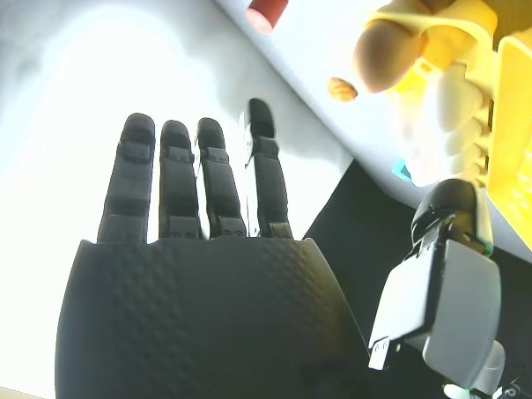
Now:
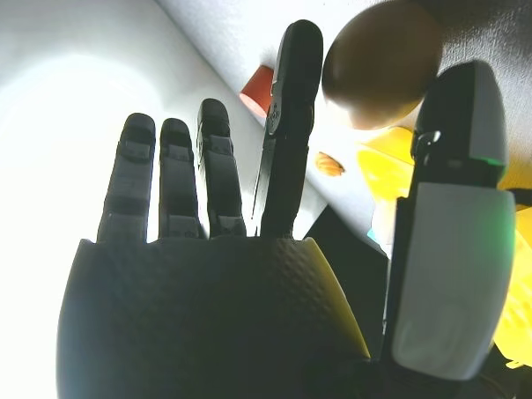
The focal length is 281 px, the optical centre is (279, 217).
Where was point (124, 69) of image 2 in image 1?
[148, 16]
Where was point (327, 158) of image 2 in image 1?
[338, 81]
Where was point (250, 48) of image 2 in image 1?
out of view
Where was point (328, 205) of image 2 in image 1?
[355, 160]
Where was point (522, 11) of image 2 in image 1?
out of view
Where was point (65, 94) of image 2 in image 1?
[101, 42]
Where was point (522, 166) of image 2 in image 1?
out of view
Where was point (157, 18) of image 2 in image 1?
out of view
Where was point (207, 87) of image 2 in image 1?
[222, 32]
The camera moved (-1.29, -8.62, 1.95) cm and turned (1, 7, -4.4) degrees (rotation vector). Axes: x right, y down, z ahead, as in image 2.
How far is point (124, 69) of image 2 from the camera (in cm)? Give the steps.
In image 1: (148, 16)
Lens distortion: too large to triangulate
Depth by eye ≈ 27.1 cm
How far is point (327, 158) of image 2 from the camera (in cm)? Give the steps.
In image 1: (338, 81)
Lens distortion: small
Corrected for the turn = (338, 81) rotated by (-1, -7, 4.4) degrees = (312, 93)
Shift in y = 93 - 158 = -65 px
Pixels from centre = 93 - 217 = -124 px
Depth = (focal length · move down - pixels from centre · move ahead) / shift = (281 · (-8.62) - (-124) · 1.95) / (-65) = (-2422.22 - (-241.8)) / (-65) = -2180.42 / (-65) = 33.5 cm
